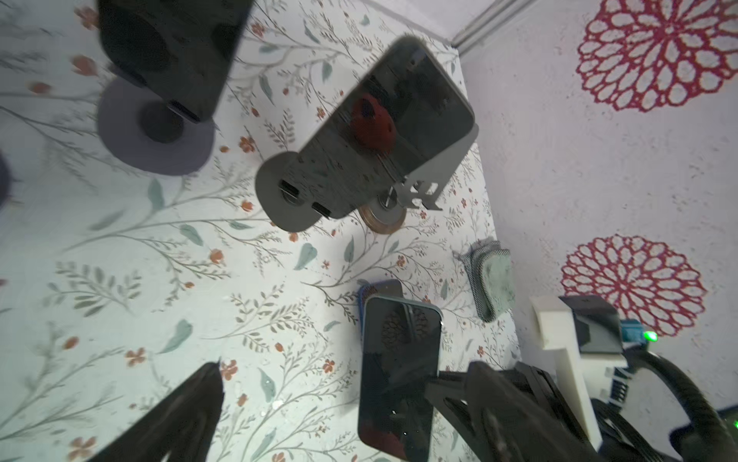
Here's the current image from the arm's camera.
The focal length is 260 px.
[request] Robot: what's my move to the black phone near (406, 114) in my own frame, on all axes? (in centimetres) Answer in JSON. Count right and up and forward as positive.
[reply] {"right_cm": 3.5, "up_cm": 7.4, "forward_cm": 11.6}
